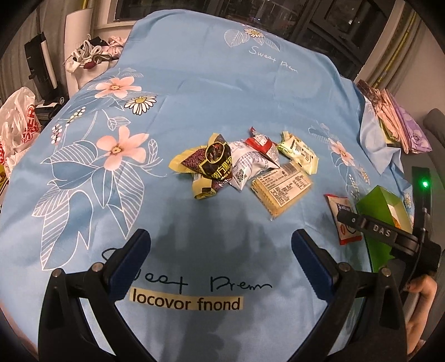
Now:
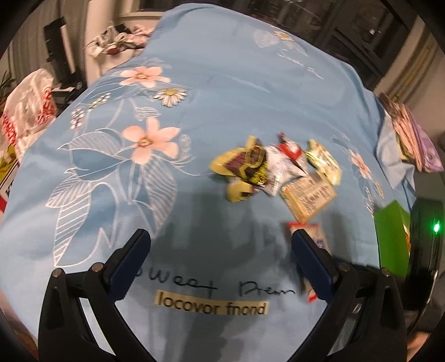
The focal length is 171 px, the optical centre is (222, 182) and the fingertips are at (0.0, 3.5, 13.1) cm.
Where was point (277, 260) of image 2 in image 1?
[250, 254]
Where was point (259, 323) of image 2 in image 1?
[235, 319]
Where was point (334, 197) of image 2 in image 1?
[311, 186]
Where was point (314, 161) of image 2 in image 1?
[288, 153]
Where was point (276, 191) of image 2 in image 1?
[244, 185]
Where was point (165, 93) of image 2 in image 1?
[135, 102]
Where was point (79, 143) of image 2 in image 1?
[59, 156]
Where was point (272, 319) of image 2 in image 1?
[248, 314]
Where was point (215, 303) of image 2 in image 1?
[186, 299]
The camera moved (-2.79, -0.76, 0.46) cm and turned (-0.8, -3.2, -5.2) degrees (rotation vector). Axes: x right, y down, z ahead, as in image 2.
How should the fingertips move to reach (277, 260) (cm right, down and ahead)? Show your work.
Same point in image 1: (250, 254)
Lens distortion: too large to triangulate
Depth ~ 16.6 cm
Right of the camera ~ 5.9 cm
Down from the camera ~ 8.5 cm
Offset = (right, down, depth) - fingertips = (5.9, 8.5, 16.6) - (0.0, 3.5, 13.1) = (5.9, 5.0, 3.5) cm
If I closed now, would that point be between the fingertips? no
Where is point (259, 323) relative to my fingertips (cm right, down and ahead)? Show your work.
Same point in image 1: (235, 319)
Lens distortion: too large to triangulate
Depth ~ 11.8 cm
Right of the camera ~ 3.5 cm
Down from the camera ~ 13.5 cm
Offset = (right, down, depth) - fingertips = (3.5, 13.5, 11.8) - (0.0, 3.5, 13.1) = (3.5, 10.0, -1.3) cm
If I closed now, would that point be between the fingertips? no
